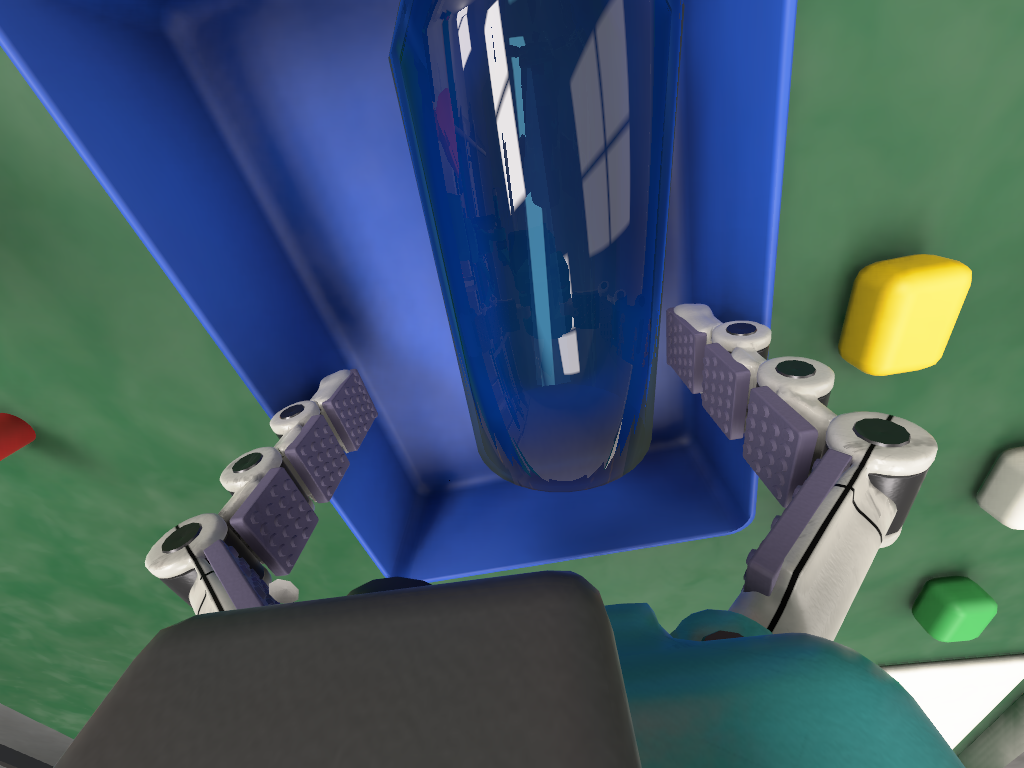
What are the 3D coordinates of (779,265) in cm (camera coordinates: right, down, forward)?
(11.2, -4.9, 16.2)

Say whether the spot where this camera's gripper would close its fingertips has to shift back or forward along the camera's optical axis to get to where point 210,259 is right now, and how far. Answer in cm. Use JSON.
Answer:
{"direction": "back", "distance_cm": 3.2}

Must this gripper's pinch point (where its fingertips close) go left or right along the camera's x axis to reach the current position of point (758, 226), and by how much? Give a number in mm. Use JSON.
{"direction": "right", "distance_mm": 65}

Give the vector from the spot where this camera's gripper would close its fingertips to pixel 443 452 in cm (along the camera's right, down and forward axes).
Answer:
(-3.7, 4.5, 6.1)

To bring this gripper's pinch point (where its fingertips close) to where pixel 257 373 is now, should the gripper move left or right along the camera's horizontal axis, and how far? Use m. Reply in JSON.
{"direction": "left", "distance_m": 0.082}

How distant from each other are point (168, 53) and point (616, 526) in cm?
23.1

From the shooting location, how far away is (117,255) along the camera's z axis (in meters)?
0.161

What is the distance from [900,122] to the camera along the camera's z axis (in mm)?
136

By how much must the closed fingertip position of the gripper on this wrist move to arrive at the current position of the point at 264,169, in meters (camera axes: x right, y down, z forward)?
(-0.090, -0.070, -0.008)

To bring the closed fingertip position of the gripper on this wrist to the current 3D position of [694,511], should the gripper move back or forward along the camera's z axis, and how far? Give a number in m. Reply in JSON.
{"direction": "forward", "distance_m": 0.020}

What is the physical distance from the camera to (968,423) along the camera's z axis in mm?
204

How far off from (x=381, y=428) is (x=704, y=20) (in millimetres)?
193

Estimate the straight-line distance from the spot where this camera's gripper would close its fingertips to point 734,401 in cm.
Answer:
7.7

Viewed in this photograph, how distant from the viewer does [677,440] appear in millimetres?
204

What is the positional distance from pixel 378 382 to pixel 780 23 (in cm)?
17.7

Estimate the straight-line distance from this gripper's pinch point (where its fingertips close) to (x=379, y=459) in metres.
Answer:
0.087

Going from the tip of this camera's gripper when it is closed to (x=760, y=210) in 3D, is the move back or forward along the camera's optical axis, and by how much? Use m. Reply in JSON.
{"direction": "back", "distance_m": 0.049}

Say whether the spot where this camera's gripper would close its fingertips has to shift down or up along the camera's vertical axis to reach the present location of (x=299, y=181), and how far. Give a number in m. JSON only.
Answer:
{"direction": "up", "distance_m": 0.067}

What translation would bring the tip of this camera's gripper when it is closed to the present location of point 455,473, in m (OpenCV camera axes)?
(-0.031, 0.058, 0.068)

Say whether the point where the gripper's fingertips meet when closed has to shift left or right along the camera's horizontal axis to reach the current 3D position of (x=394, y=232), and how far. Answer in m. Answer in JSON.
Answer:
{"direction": "left", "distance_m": 0.046}
